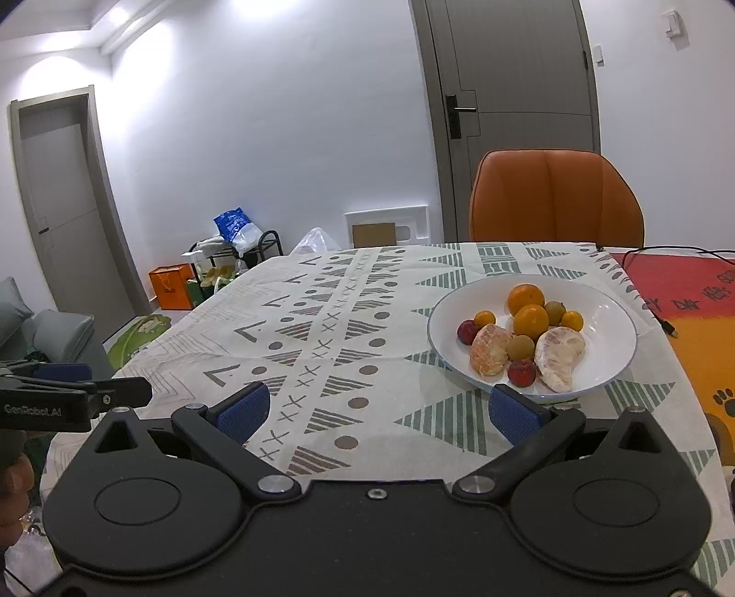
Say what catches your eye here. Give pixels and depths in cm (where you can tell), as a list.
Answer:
- black cable (663, 246)
- white plate (611, 322): 28.6 cm
- red mat (689, 285)
- orange chair (556, 198): 76.1 cm
- tabletop (349, 322): 40.8 cm

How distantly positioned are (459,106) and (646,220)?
1.03 meters

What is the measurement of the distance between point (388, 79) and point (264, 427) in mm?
1731

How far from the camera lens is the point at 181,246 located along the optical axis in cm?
226.0

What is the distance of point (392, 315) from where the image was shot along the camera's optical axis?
1.341 feet

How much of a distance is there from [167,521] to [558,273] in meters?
0.51

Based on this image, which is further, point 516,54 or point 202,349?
point 516,54

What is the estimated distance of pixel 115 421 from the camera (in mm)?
68

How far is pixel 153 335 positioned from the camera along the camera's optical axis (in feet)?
6.71

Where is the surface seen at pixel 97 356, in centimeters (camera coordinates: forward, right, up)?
(119.6, -131.5, -25.3)

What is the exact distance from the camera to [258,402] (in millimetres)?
120

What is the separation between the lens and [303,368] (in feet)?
1.16

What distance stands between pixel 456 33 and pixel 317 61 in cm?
74.8

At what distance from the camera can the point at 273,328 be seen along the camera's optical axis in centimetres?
42.5

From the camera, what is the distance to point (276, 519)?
0.153ft

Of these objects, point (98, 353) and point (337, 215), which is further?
point (337, 215)

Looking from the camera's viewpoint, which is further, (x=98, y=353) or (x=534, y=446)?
(x=98, y=353)

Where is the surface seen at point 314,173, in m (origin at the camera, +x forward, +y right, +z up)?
(1.807, -0.352, 0.723)
